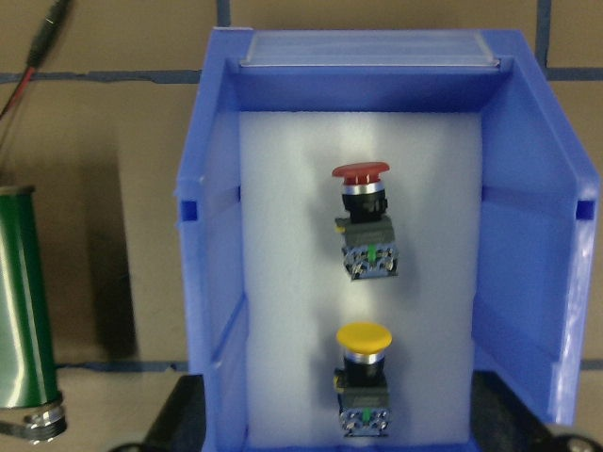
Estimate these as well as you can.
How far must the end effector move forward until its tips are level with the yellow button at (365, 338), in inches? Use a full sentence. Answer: In the gripper's forward direction, the gap from the tips to the yellow button at (365, 338) measures 5.9 inches.
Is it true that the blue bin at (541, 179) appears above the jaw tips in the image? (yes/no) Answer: Yes.
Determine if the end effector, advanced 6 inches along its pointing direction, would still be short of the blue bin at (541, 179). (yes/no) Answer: no
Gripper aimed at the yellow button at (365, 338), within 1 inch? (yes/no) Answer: no
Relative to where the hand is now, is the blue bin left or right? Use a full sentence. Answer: The side of the gripper that the blue bin is on is the right.
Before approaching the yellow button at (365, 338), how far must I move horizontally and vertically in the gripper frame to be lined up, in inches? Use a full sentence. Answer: To line the gripper up with the yellow button at (365, 338) in its own frame, it should move 1.2 inches right and 1.5 inches down.
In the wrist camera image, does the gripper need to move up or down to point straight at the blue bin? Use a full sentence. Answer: In the wrist camera image, pointing straight at the blue bin requires the gripper to move up.
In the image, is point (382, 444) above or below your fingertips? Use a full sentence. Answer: Point (382, 444) appears below the fingertips in the image.
